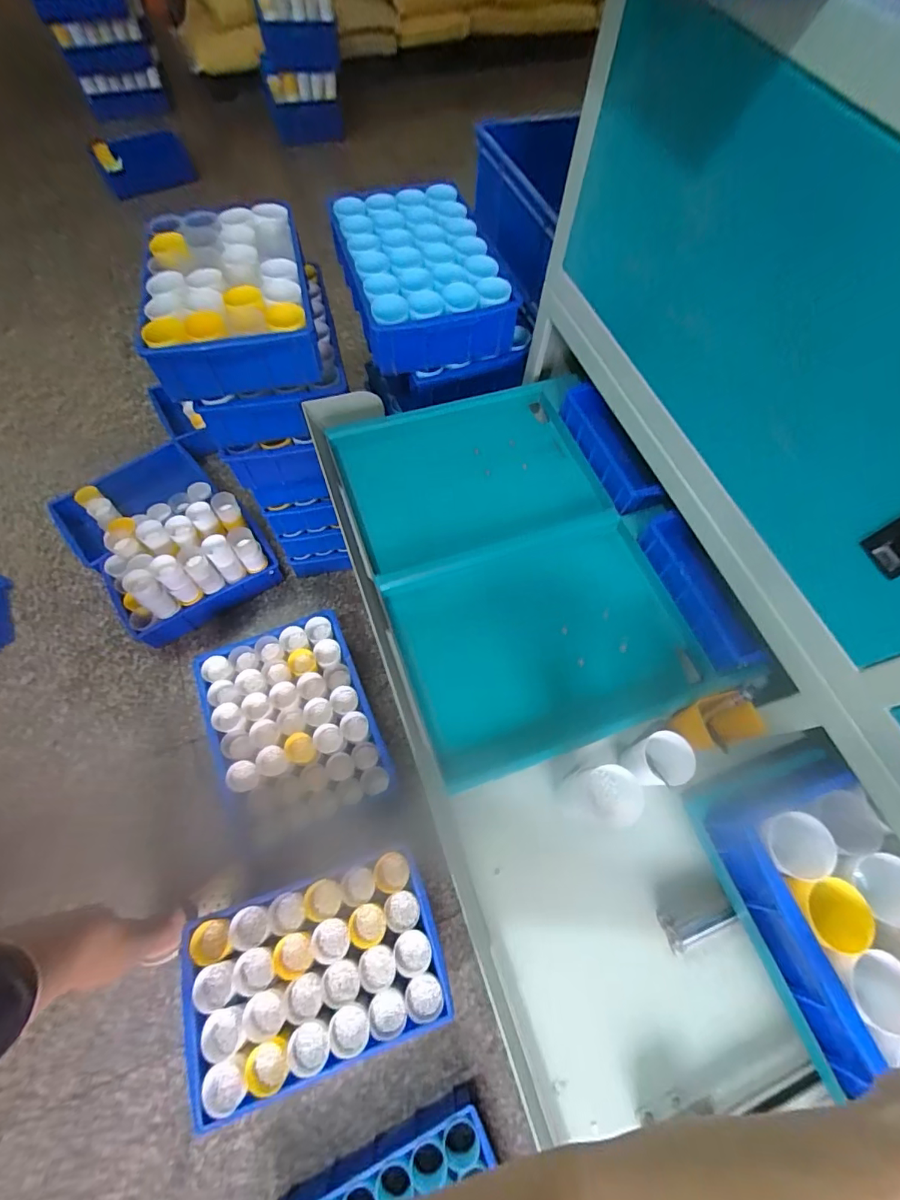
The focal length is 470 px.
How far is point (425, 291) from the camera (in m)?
0.868
